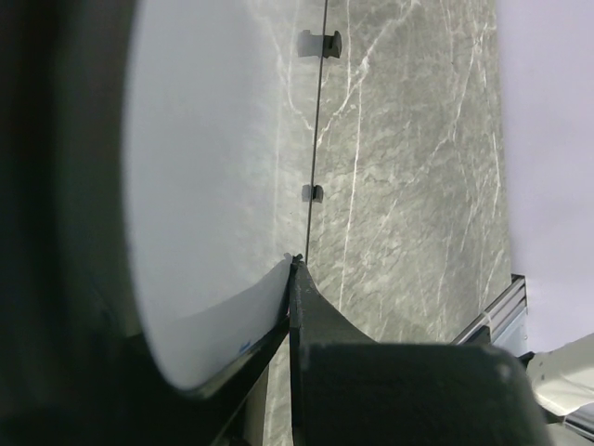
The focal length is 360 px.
In this photo, of the surface at x=511, y=32 and the surface at x=385, y=282, the more distant one is the surface at x=511, y=32.
distance from the surface at x=563, y=212 to the surface at x=385, y=282 is roughly 45.3 cm
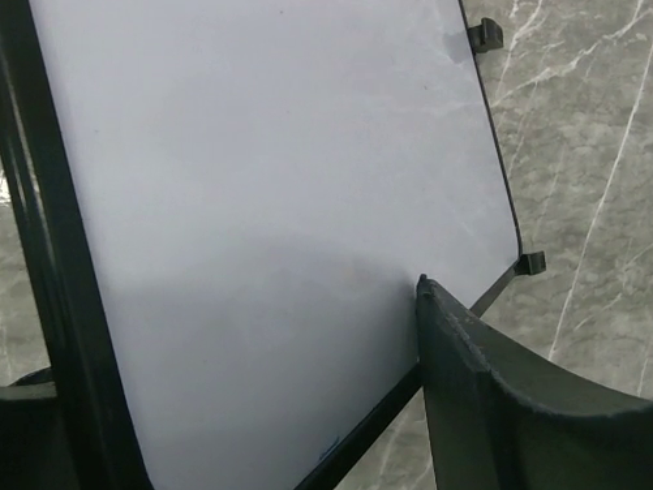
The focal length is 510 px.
In this photo, of the surface at x=385, y=353 and the surface at x=115, y=30, the more distant one is the surface at x=385, y=353.
distance from the surface at x=244, y=450 to the surface at x=115, y=30 is roughly 8.3 cm
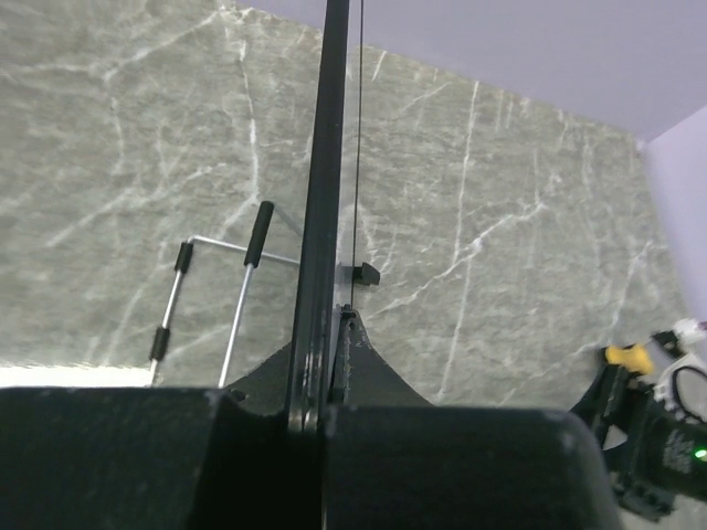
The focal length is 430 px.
In this photo, of the surface at x=624, y=101 and the surface at x=53, y=65, the more distant one is the surface at x=624, y=101.
distance from the surface at x=53, y=65 to the surface at x=624, y=101 is roughly 76.4 cm
